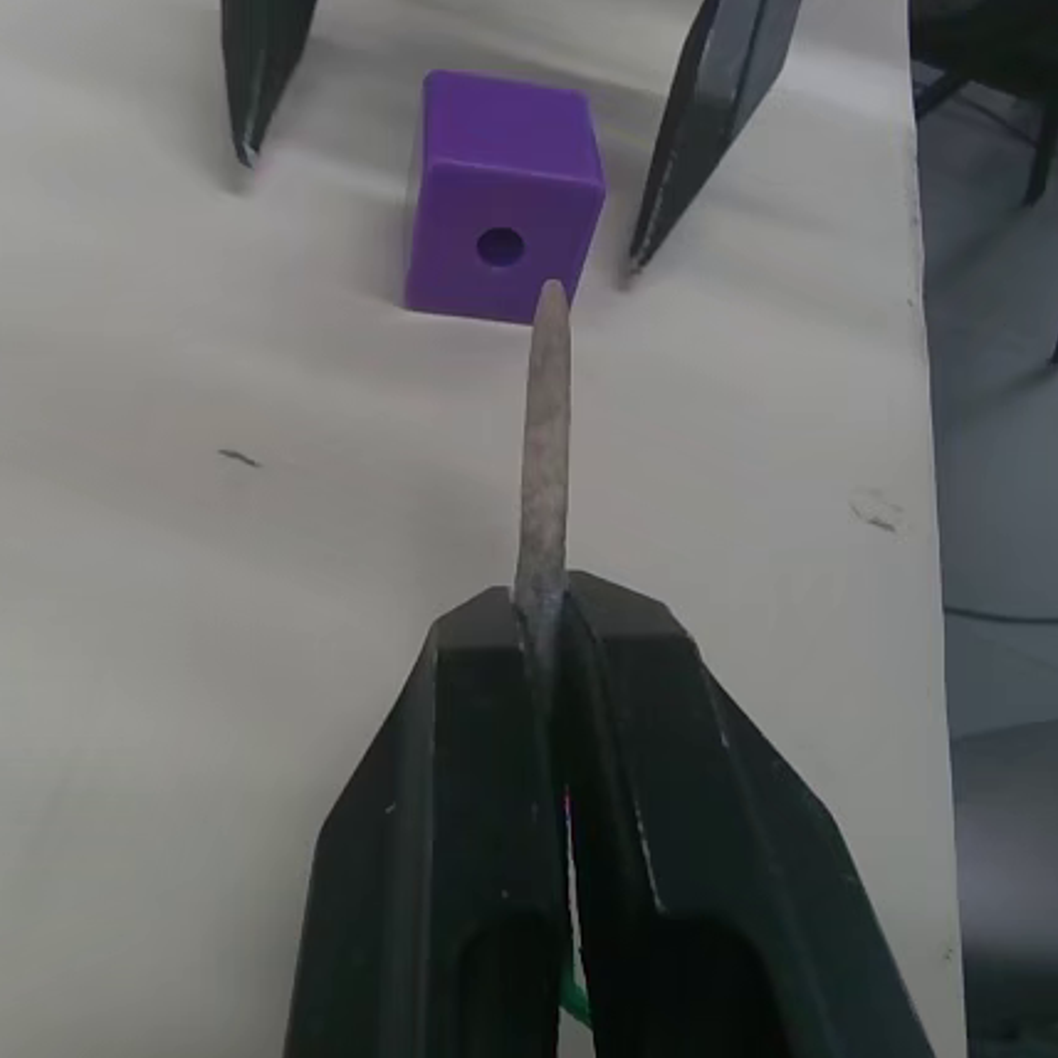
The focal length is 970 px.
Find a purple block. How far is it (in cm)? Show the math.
Pixel: (510, 159)
Edge pixels: (498, 320), (519, 83)
Size in pixels = sqrt((519 - 498)^2 + (320 - 83)^2) = 238 px
True size ≈ 3.9 cm
Distance = focal length * true size / size in pixels = 970 * 3.9 / 238 = 15.9 cm
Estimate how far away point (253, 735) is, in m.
0.112
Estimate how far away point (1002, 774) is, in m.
0.306
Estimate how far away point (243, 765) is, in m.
0.110
